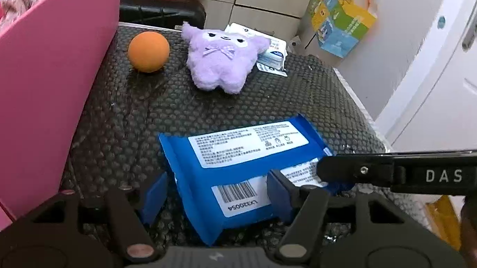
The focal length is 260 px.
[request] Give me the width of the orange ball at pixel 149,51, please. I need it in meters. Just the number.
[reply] 0.041
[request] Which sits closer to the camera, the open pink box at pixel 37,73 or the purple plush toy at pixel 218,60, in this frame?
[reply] open pink box
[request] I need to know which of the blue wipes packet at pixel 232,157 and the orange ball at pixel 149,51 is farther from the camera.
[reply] orange ball
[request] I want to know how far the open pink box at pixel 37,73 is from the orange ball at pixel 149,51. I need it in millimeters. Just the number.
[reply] 145
